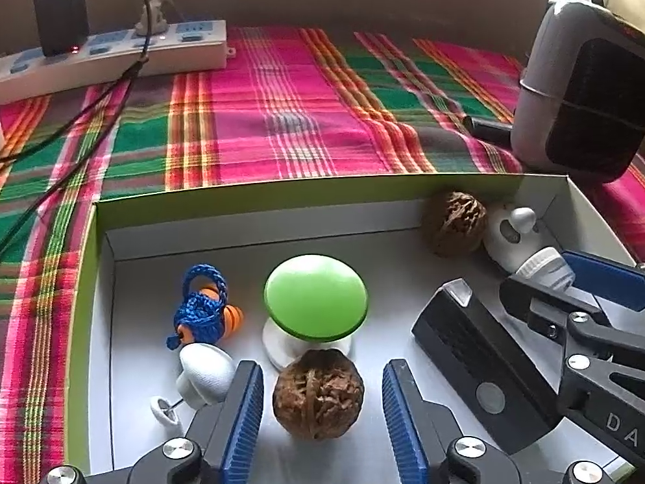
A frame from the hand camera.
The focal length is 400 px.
- What is the distance between the camera and the walnut at (x=316, y=401)?
- 112 mm
- Do you know how wide the walnut at (x=316, y=401) is?
- 27 mm
